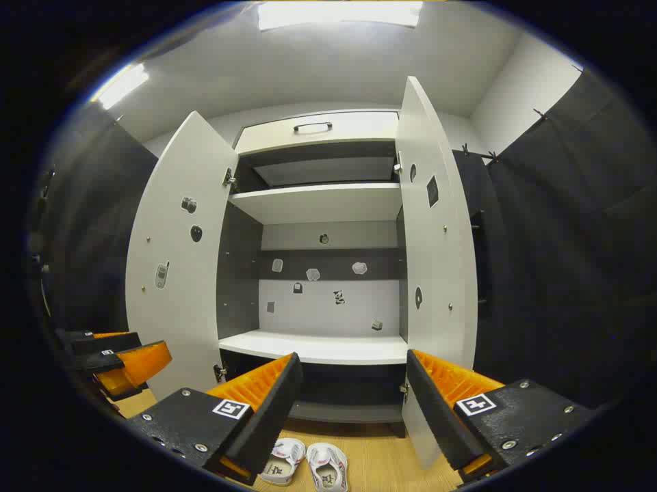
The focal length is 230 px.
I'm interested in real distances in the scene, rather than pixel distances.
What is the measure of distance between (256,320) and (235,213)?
1.407 feet

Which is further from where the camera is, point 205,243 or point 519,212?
point 519,212

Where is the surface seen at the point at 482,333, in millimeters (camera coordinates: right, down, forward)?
(634, 420, 679)

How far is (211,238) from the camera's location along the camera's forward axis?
0.502 metres

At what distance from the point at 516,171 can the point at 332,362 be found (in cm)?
121.1

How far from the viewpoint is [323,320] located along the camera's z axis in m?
0.708

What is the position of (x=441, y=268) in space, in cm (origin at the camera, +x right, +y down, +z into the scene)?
(13.7, 3.2, 24.0)

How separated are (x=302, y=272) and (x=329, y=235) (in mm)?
179

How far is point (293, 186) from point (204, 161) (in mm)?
440

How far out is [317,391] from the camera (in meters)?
0.524

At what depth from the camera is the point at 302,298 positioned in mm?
740

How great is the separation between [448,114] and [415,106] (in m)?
2.085

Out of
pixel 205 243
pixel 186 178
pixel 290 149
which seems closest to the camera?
pixel 186 178

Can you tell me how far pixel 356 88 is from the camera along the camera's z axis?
1.572m

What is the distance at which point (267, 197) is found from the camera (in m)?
0.592

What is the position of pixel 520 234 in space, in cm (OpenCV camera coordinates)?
(86.3, -6.7, 70.7)

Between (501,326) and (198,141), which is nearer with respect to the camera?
(198,141)

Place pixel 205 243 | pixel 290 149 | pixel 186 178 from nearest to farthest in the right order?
1. pixel 186 178
2. pixel 205 243
3. pixel 290 149

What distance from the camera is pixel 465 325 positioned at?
163 mm

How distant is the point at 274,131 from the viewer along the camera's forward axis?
60.1 cm

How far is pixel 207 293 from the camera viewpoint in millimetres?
468

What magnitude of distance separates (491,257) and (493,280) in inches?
4.60

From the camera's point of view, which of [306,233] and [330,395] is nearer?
[330,395]
